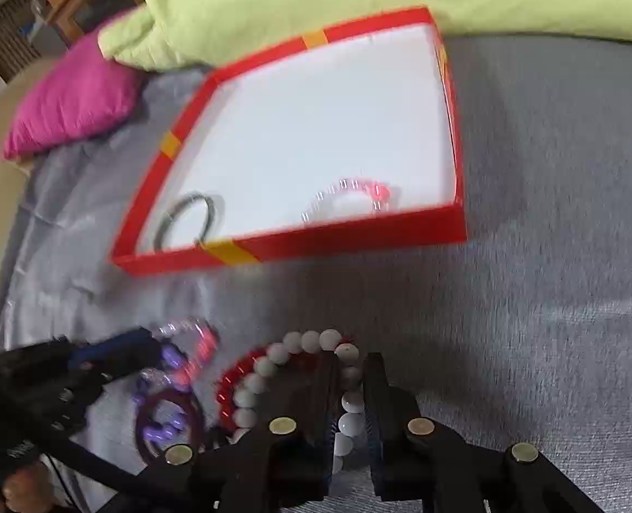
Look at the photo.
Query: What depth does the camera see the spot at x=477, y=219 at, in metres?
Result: Close to 0.15 metres.
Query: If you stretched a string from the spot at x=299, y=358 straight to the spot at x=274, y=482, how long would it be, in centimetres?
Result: They're about 8 centimetres apart.
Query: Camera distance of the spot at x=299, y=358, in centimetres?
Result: Roughly 14 centimetres from the viewpoint.
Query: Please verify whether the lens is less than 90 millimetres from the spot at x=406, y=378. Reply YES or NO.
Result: NO.
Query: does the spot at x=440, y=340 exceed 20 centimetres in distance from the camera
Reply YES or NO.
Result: NO.
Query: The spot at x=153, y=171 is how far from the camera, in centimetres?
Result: Looks like 29 centimetres.
